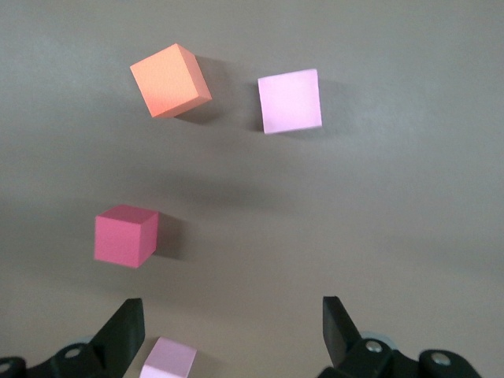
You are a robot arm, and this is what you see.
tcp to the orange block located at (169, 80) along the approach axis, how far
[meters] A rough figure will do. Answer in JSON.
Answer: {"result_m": 0.19}
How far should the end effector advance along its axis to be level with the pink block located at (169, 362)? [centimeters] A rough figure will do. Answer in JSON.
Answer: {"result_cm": 26}
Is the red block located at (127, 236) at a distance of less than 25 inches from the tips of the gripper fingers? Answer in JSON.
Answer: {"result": true}
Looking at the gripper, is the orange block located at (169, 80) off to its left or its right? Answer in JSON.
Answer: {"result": "left"}
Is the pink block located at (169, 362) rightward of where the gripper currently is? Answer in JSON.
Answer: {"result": false}
